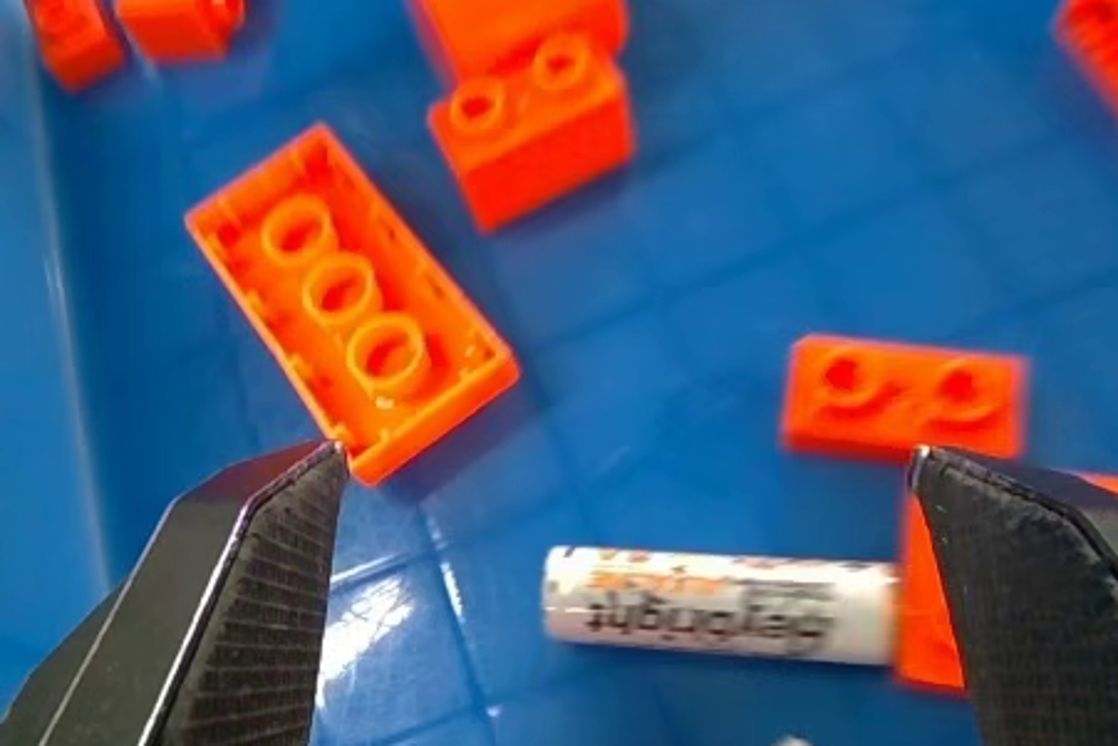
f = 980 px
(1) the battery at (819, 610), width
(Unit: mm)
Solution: approx. 14 millimeters
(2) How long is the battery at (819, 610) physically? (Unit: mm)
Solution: approx. 50 millimeters
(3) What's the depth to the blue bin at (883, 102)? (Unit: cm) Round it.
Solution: approx. 19 centimeters
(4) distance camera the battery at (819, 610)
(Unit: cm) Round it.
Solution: approx. 14 centimeters
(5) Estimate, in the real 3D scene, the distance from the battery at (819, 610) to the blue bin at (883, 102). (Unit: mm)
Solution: approx. 103 millimeters
